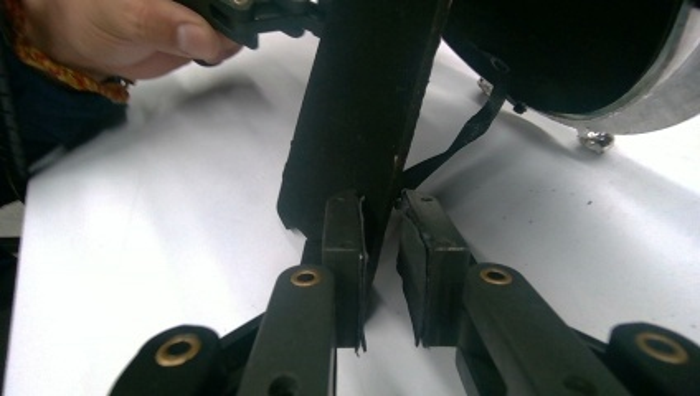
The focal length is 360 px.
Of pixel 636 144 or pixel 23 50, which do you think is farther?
pixel 23 50

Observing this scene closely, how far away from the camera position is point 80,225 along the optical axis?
0.20m

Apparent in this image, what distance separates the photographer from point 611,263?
119 millimetres

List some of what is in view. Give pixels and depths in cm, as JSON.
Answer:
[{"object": "thin black strap", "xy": [463, 137], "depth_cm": 15.0}]

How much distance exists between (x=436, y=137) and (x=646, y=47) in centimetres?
9.6

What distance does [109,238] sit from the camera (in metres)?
0.19

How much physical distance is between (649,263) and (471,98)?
0.348ft

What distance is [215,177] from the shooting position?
19.7 cm

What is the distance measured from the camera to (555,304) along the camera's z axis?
0.381 ft

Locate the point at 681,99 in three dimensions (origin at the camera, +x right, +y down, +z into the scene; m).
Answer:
(0.083, -0.024, 0.089)

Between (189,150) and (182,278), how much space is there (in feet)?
0.29

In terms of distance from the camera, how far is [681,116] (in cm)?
9.5

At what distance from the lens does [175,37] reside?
154 mm

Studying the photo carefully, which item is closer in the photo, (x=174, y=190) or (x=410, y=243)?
(x=410, y=243)

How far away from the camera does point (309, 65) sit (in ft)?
0.79

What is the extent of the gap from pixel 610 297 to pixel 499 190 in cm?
5.3

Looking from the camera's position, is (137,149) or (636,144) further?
(137,149)

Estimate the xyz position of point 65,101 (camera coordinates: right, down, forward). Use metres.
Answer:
(-0.177, -0.060, 0.222)
